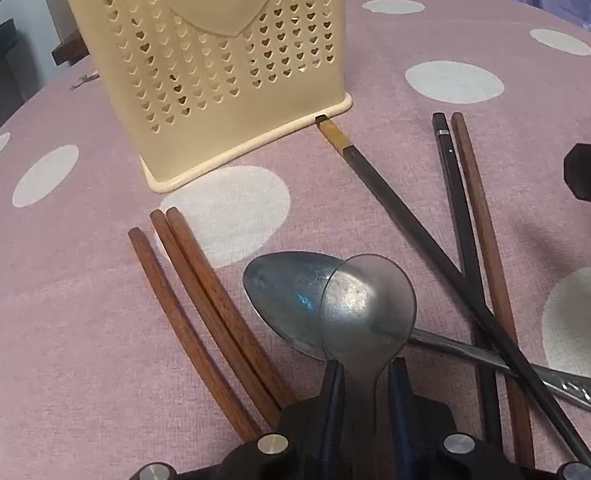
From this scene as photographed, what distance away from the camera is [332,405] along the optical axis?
8.7 centimetres

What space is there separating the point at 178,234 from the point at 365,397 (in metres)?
0.11

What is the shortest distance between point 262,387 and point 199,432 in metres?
0.03

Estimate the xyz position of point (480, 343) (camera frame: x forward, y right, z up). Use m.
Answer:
(0.121, 0.064, -0.036)

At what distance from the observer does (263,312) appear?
0.13 meters

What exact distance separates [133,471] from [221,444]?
38 millimetres

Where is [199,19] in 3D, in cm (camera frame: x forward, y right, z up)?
(15.2, -4.8, 9.9)

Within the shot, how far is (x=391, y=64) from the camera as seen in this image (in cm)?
26.5

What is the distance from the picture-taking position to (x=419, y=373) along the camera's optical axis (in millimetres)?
121

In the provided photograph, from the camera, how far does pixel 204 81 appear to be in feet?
0.58

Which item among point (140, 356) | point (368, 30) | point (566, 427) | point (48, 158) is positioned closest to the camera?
point (566, 427)

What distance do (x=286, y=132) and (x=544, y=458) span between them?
0.20m

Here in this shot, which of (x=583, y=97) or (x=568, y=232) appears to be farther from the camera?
(x=583, y=97)

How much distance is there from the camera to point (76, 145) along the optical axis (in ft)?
0.91

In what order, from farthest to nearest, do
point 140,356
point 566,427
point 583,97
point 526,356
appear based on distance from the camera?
point 583,97
point 140,356
point 526,356
point 566,427

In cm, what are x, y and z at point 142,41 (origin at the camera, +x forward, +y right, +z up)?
(14.7, -7.1, 8.8)

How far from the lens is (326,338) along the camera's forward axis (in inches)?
4.61

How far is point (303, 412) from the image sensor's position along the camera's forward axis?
0.09m

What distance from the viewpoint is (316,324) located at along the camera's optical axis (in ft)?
0.40

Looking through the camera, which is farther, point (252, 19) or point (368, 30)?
point (368, 30)

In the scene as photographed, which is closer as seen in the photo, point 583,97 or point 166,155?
point 166,155

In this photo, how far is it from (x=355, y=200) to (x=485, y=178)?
0.07 m

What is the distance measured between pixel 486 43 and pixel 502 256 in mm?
247
